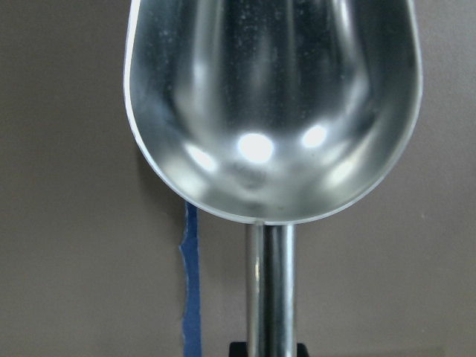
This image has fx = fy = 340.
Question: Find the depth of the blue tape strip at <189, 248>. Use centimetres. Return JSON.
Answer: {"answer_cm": 17.5}

